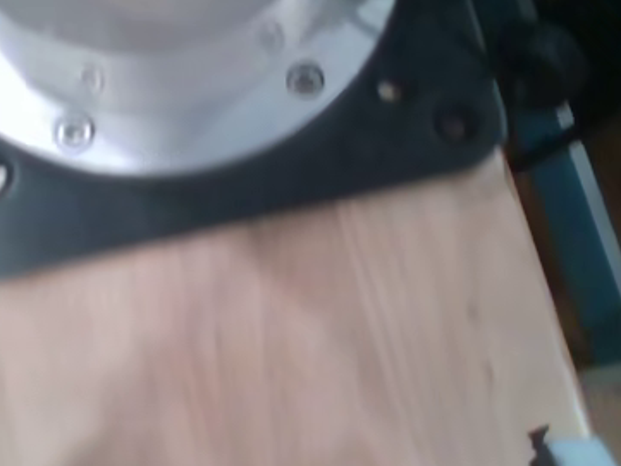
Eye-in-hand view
Find the depth of the spot at (604, 171). Report lengths in cm. Return JSON. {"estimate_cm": 100.9}
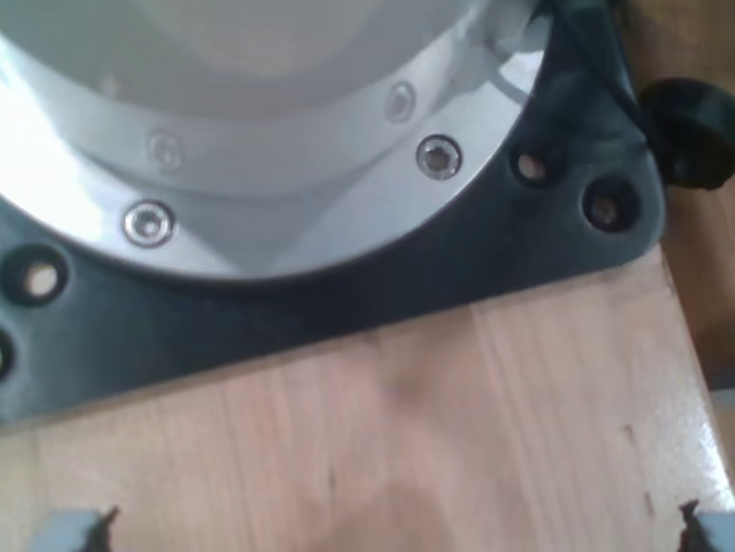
Find the depth of the spot at (443, 245). Report lengths in cm. Return JSON. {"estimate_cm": 17.5}
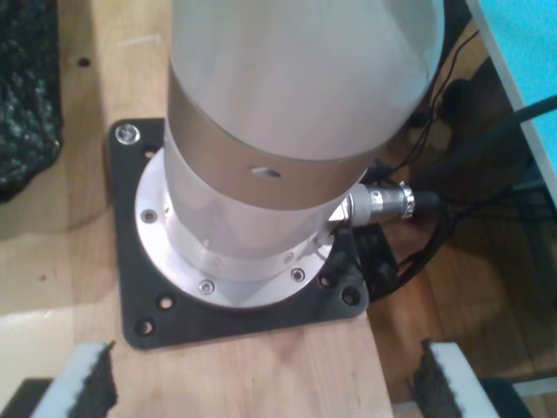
Find the depth of the spot at (374, 67). Report lengths in cm. Return JSON. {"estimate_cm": 12.8}
